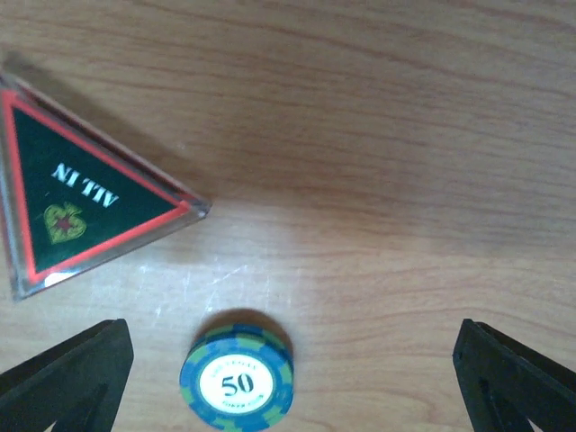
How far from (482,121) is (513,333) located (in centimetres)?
8.3

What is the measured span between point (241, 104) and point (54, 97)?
0.176 feet

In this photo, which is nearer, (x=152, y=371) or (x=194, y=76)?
(x=194, y=76)

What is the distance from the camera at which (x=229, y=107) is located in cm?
10.3

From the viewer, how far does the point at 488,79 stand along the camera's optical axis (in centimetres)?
10.3

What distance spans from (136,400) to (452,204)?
5.44 inches

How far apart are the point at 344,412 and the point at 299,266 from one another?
69 millimetres

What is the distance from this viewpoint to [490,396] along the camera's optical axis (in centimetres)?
8.1

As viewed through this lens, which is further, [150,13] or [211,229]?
[211,229]

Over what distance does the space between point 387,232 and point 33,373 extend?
0.10 meters

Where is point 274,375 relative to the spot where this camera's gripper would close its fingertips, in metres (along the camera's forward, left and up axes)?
(0.028, 0.006, -0.023)

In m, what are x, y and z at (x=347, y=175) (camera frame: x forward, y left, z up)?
(0.111, -0.019, 0.013)

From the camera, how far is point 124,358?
0.09m

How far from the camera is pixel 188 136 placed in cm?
10.5

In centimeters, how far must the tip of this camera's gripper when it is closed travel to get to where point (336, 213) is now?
4.2

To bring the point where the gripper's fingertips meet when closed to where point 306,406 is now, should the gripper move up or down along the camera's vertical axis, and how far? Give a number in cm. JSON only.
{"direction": "down", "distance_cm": 4.3}

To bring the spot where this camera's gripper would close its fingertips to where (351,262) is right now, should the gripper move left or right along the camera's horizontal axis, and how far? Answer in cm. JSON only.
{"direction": "right", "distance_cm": 2.0}

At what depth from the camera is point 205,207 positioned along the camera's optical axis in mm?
110

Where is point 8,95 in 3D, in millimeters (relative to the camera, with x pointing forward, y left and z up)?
(96, 77, 33)

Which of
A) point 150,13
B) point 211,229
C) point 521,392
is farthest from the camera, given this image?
point 211,229

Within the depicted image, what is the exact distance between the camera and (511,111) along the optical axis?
10.6 cm

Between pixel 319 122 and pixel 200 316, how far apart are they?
0.257ft

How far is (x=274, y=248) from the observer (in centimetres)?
11.8

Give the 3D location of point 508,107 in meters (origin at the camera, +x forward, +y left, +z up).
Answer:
(0.106, -0.066, 0.033)

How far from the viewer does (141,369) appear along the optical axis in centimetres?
13.2

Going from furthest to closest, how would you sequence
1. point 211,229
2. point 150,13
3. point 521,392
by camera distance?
point 211,229
point 150,13
point 521,392

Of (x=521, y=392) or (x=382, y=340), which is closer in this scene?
(x=521, y=392)
